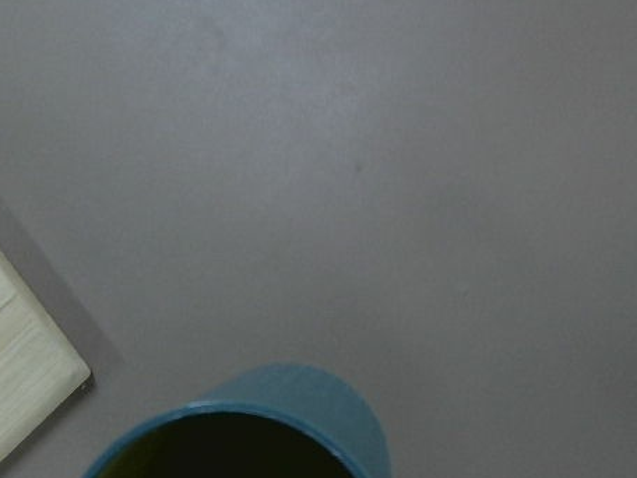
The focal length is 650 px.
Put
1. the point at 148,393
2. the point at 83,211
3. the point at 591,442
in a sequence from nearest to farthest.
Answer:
the point at 591,442 < the point at 148,393 < the point at 83,211

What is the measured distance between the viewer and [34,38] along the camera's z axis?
446 millimetres

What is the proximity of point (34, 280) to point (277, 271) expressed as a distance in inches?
6.17

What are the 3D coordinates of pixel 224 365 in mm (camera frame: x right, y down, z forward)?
(-54, 73, 376)

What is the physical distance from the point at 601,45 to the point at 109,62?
0.31 m

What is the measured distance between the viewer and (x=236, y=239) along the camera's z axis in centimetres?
38.9

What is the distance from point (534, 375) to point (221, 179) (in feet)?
0.70

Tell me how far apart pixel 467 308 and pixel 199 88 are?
0.22 metres

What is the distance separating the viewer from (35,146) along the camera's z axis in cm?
42.9

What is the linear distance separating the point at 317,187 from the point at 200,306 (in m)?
0.10

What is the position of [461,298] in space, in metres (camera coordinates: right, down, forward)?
(0.079, 0.033, 0.356)

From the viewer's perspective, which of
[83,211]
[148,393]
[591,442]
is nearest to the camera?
[591,442]

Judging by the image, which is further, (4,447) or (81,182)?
(81,182)

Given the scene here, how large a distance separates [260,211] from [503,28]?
0.598 feet

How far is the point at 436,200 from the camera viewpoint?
0.37 meters

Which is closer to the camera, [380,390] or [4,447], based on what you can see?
[380,390]

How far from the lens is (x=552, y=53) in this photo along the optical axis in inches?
14.57

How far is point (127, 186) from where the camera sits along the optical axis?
16.15 inches

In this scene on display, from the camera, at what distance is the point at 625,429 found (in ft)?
1.07

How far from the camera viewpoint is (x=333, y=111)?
0.39 m

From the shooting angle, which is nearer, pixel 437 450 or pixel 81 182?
pixel 437 450

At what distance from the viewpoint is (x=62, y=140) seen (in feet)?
1.40

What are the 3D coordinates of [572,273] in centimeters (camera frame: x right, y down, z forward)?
(13.7, 1.8, 34.6)
